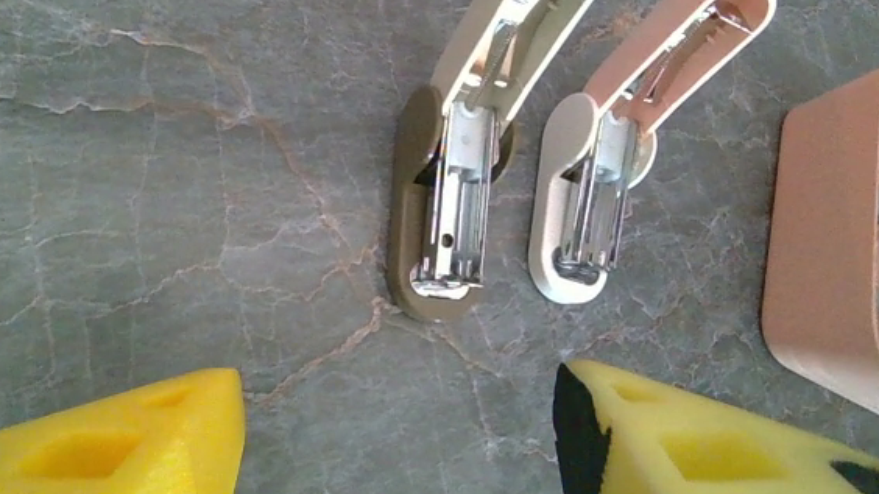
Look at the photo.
> So is the pink stapler at x=631, y=130 left of the fingers, or right of them?
That's right.
> Which of the two, the olive stapler at x=468, y=155 or the tray at x=833, y=247, is closer to the fingers of the gripper?
My pick is the olive stapler.
> How far to go forward till I'm level with the pink stapler at x=631, y=130 (cm)? A rough figure will do.
The pink stapler at x=631, y=130 is 12cm ahead.
